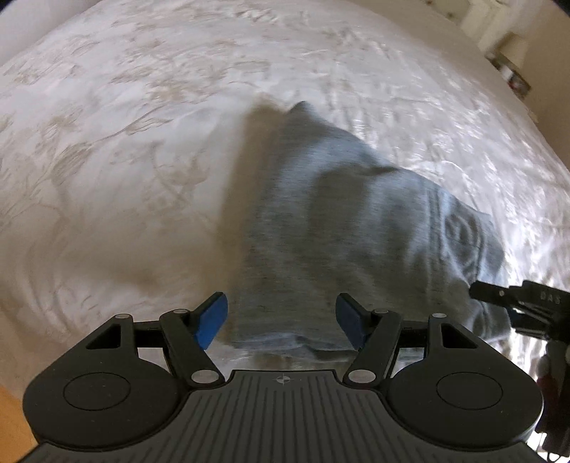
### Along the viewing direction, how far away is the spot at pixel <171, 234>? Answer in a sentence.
The spot at pixel <171, 234> has a depth from the camera of 20.7 centimetres.

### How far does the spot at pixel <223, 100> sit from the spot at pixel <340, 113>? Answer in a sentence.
Measured in 3D, the distance from the spot at pixel <340, 113> to the spot at pixel <223, 100> is 15.2 centimetres.

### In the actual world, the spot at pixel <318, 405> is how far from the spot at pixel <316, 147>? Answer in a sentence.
The distance from the spot at pixel <318, 405> to the spot at pixel <316, 147> is 24.1 centimetres.

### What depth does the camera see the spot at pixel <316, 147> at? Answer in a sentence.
Looking through the camera, the spot at pixel <316, 147> is about 25.3 centimetres away.

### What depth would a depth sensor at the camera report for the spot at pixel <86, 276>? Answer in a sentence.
Along the camera's viewing axis, the spot at pixel <86, 276> is 17.3 centimetres out.

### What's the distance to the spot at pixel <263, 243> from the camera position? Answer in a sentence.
In camera coordinates, the spot at pixel <263, 243> has a depth of 20.7 centimetres.

